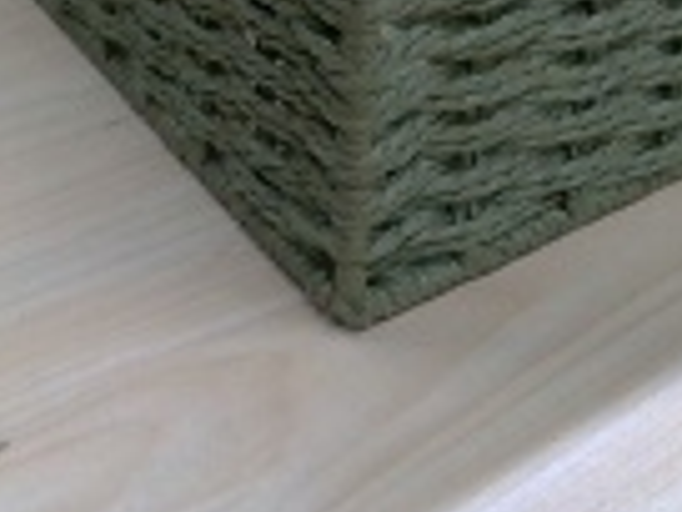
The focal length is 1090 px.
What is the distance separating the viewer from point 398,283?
228 millimetres

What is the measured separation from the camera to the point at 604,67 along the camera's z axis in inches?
8.98

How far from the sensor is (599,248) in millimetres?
251

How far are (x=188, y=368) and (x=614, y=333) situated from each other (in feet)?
0.29

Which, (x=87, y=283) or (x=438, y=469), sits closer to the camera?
(x=438, y=469)

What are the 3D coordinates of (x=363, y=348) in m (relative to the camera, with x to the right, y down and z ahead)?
(0.004, 0.019, 0.227)

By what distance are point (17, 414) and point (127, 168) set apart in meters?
0.08

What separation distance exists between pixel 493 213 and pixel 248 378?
62mm

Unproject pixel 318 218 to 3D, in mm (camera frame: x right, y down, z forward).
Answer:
(-5, -8, 219)

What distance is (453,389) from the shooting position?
0.22 m

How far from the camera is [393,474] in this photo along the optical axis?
205 mm

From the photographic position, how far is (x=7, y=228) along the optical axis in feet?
0.82

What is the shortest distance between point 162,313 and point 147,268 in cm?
1.5

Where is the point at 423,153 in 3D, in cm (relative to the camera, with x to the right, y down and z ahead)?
(1.5, -2.0, 21.1)

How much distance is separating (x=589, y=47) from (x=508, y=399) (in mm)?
72

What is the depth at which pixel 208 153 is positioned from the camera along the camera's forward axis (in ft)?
0.84

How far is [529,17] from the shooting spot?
207mm

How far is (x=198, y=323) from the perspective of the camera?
23.2 cm

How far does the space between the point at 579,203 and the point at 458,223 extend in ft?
0.12
